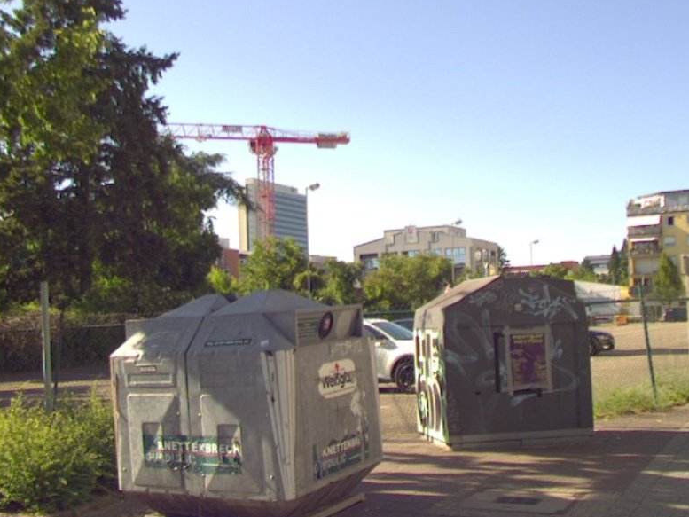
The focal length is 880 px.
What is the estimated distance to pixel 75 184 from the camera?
39.1 m

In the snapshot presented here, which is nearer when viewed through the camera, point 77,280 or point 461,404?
point 461,404

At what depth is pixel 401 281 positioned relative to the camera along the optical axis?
69873 mm

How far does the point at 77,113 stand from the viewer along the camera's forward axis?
1053 cm

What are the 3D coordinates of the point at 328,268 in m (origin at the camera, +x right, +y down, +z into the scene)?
(-1.21, 0.70, 64.16)

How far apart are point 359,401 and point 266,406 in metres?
1.01

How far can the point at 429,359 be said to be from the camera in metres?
9.96

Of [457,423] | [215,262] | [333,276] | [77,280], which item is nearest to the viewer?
[457,423]

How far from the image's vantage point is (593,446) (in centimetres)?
941

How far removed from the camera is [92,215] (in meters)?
39.4

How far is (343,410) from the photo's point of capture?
6.18 m

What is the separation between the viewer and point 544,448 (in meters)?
9.32

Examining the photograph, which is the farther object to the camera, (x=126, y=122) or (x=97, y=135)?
(x=126, y=122)

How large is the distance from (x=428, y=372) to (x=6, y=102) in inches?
220

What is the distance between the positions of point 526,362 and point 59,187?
1311 inches

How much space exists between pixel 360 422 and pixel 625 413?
21.3 feet

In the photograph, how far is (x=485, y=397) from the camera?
30.5 feet

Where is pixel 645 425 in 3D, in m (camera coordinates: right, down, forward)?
(3.65, 1.98, 11.00)

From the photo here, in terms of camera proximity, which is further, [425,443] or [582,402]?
[425,443]

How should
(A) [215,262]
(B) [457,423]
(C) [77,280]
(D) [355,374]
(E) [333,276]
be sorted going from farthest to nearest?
1. (E) [333,276]
2. (A) [215,262]
3. (C) [77,280]
4. (B) [457,423]
5. (D) [355,374]

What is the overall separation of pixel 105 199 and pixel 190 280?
23.6 feet

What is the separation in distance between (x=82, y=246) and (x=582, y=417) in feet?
106

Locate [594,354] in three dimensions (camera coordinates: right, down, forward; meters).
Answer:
(2.64, 0.99, 9.60)
